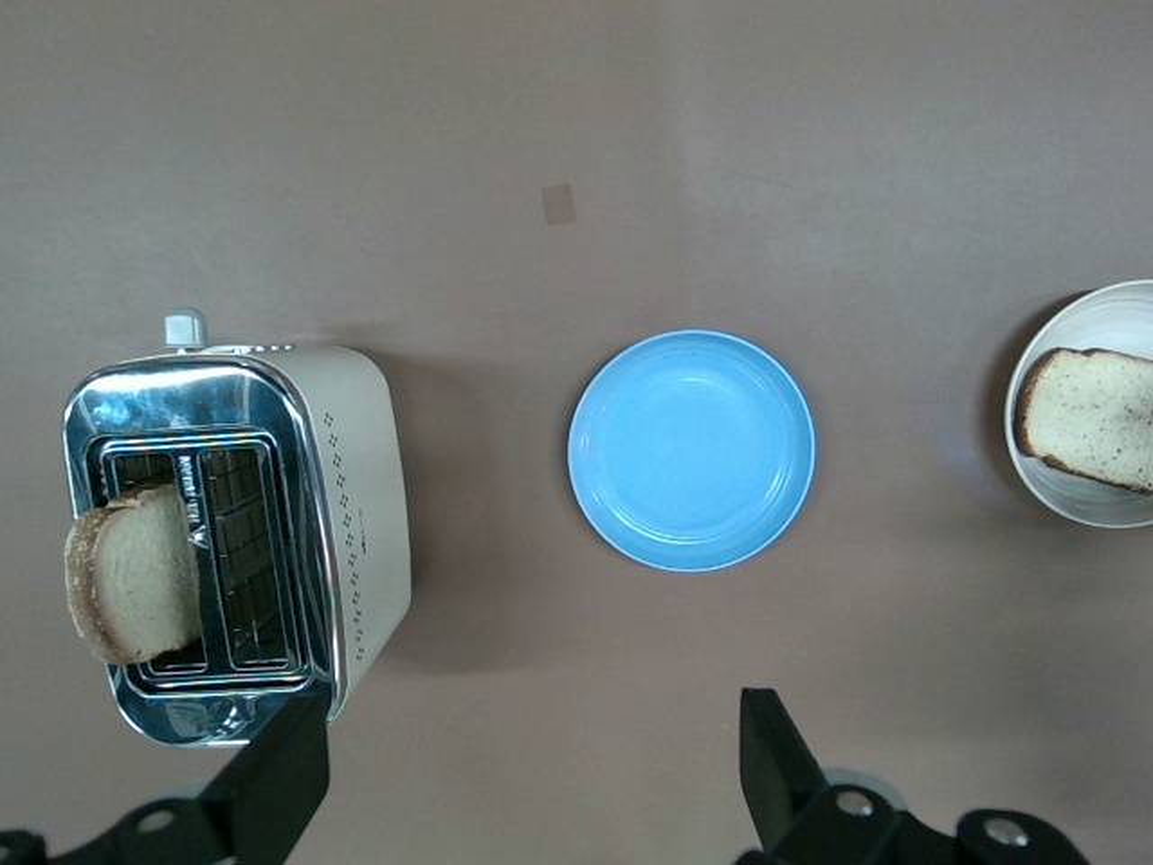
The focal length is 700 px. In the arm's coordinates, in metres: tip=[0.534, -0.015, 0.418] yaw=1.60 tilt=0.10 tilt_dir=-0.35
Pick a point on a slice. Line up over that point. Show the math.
Slice: at (130, 557)
Going straight down, the gripper lands at: (587, 425)
Offset right in the image ≈ -0.257 m
Offset up in the image ≈ -0.041 m
Image right, in the arm's axes = (cos(yaw), sin(yaw)) = (cos(1.60), sin(1.60)) = (-0.029, 1.000)
Image up, in the arm's axes = (-sin(yaw), cos(yaw)) = (-1.000, -0.029)
Move = offset right × image right + offset up × image up = -0.257 × (-0.029, 1.000) + (-0.041) × (-1.000, -0.029) = (0.048, -0.256) m
Goal = tip + move = (0.534, -0.015) + (0.048, -0.256) = (0.582, -0.271) m
Length of the move = √(0.048² + (-0.256)²) = 0.260 m
Lined up before the move (within 0.02 m)? 0.260 ≥ 0.02, so no
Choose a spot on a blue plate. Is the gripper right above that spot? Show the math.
Blue plate: at (690, 437)
Going straight down, the gripper lands at: (587, 425)
Offset right in the image ≈ 0.085 m
Offset up in the image ≈ -0.012 m
Image right, in the arm's axes = (cos(yaw), sin(yaw)) = (cos(1.60), sin(1.60)) = (-0.029, 1.000)
Image up, in the arm's axes = (-sin(yaw), cos(yaw)) = (-1.000, -0.029)
Move = offset right × image right + offset up × image up = 0.085 × (-0.029, 1.000) + (-0.012) × (-1.000, -0.029) = (0.010, 0.085) m
Goal = tip + move = (0.534, -0.015) + (0.010, 0.085) = (0.544, 0.070) m
Length of the move = √(0.010² + 0.085²) = 0.086 m
Lined up (within 0.02 m)? 0.086 ≥ 0.02, so no
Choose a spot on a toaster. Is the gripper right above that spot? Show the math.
Toaster: at (274, 437)
Going straight down, the gripper lands at: (587, 425)
Offset right in the image ≈ -0.178 m
Offset up in the image ≈ 0.023 m
Image right, in the arm's axes = (cos(yaw), sin(yaw)) = (cos(1.60), sin(1.60)) = (-0.029, 1.000)
Image up, in the arm's axes = (-sin(yaw), cos(yaw)) = (-1.000, -0.029)
Move = offset right × image right + offset up × image up = -0.178 × (-0.029, 1.000) + 0.023 × (-1.000, -0.029) = (-0.018, -0.179) m
Goal = tip + move = (0.534, -0.015) + (-0.018, -0.179) = (0.516, -0.194) m
Length of the move = √((-0.018)² + (-0.179)²) = 0.180 m
Lined up (within 0.02 m)? 0.180 ≥ 0.02, so no
